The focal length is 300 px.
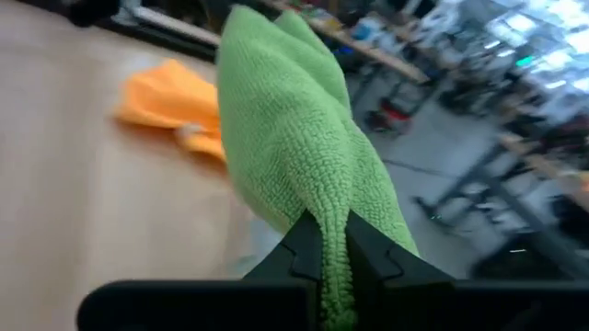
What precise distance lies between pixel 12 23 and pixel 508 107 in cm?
532.8

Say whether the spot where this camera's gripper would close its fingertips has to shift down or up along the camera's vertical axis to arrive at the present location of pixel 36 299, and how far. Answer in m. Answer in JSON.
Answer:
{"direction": "down", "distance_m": 0.071}

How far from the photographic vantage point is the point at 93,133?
329 millimetres

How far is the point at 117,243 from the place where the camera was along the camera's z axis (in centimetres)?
25.4

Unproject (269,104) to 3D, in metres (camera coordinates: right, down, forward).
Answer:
(-0.011, -0.027, 0.126)

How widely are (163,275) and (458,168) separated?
4.223m

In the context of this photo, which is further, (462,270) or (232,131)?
(462,270)

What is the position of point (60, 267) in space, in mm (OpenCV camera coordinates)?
(-177, 74, 220)

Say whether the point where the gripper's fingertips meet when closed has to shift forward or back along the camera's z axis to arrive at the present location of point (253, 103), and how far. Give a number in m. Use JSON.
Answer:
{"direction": "forward", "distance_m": 0.023}

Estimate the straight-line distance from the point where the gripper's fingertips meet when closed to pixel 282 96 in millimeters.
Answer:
54

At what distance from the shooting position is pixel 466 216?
2.768m

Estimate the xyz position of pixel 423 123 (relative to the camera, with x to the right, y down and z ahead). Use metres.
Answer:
(1.973, -0.684, 4.596)

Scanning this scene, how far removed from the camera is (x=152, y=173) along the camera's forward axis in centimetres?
32.8

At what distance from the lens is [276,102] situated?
4.92 inches

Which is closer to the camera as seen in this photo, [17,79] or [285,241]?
[285,241]

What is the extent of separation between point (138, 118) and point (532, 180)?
3.151 meters

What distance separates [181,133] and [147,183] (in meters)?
0.085

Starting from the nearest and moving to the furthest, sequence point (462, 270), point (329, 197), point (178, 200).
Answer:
1. point (329, 197)
2. point (178, 200)
3. point (462, 270)

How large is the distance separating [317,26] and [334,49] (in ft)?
1.641

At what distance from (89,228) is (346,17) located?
3045 mm

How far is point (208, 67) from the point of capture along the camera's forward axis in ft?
1.945

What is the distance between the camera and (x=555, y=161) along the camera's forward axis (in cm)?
229.7

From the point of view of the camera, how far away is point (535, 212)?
2.071 metres

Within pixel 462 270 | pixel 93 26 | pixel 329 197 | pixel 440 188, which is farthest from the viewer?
pixel 440 188

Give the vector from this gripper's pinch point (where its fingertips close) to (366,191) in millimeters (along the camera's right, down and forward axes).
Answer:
(16, -9, 4)

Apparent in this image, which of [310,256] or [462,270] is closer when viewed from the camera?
[310,256]

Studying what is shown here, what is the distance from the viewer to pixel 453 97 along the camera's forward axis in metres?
4.573
